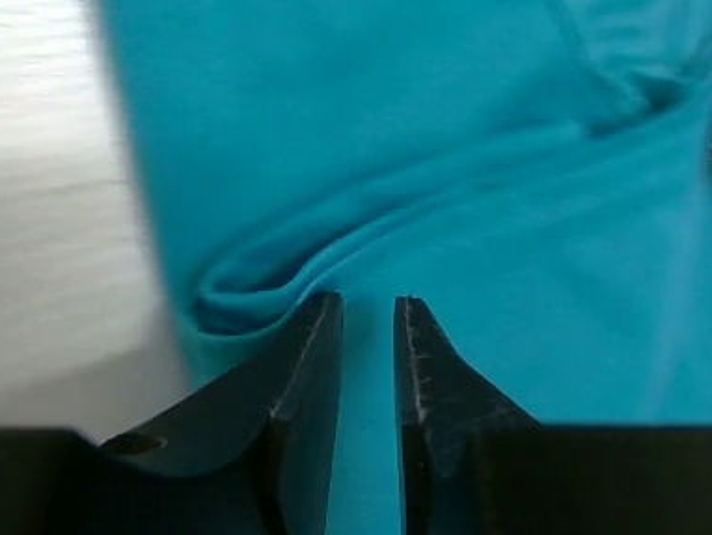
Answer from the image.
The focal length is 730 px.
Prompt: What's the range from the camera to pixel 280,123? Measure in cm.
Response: 16 centimeters

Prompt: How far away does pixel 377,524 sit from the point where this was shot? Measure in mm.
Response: 191 millimeters

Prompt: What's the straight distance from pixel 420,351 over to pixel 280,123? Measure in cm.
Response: 7 centimeters

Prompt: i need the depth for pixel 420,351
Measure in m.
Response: 0.11 meters

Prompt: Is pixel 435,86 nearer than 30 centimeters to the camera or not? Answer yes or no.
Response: Yes

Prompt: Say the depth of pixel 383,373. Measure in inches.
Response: 7 inches

